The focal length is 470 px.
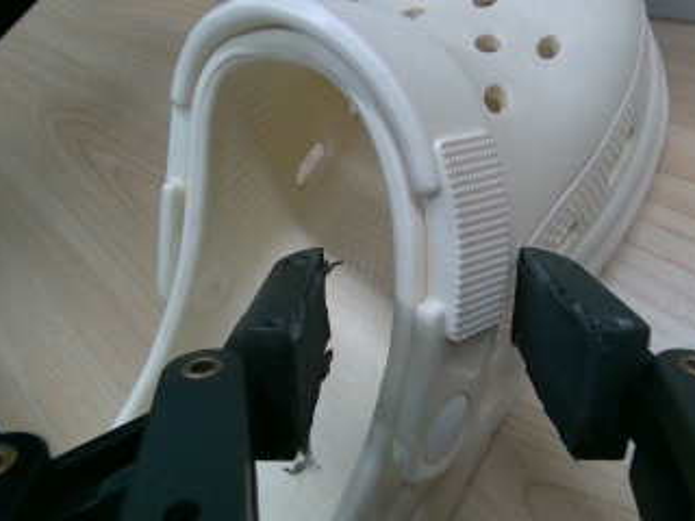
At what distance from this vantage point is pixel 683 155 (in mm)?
149

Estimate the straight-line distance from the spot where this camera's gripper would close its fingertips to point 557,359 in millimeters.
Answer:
44

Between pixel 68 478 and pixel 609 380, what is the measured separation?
73 mm

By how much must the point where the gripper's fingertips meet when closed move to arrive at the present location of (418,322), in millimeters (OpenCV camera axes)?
(-6, 4, -36)

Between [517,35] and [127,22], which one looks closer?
[517,35]

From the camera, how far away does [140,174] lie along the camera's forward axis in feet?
0.873

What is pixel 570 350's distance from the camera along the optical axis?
0.067 m

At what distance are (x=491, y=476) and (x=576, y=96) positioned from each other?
106mm

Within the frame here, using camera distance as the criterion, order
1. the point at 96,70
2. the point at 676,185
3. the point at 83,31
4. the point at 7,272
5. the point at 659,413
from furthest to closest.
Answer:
the point at 83,31 → the point at 96,70 → the point at 7,272 → the point at 676,185 → the point at 659,413

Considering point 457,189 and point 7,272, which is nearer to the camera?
point 457,189

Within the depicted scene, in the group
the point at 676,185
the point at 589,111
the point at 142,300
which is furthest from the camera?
the point at 142,300

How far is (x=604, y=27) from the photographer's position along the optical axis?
0.101m

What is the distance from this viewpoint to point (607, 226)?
120mm

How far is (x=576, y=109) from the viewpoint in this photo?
9.5cm

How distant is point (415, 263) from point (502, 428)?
88mm

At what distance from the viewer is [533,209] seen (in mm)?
92

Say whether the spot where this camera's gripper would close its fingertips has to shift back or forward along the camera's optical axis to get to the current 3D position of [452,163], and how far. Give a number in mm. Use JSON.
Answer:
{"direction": "back", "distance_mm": 38}

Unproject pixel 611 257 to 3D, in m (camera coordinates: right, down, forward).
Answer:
(0.084, -0.001, 0.143)

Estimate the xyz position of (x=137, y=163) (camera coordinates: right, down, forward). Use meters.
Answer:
(-0.116, -0.054, 0.272)

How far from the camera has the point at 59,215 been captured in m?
0.281

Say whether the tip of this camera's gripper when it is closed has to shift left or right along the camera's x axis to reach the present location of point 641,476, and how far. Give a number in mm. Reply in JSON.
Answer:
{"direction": "right", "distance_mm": 25}

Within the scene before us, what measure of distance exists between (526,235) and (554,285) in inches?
0.85

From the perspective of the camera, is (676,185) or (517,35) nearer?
(517,35)

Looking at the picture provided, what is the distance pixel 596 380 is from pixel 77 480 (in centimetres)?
7.1

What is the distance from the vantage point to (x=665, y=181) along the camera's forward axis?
0.486 feet

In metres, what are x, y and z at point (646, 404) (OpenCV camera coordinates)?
(0.041, 0.020, 0.061)

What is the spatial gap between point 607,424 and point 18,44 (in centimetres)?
50.3
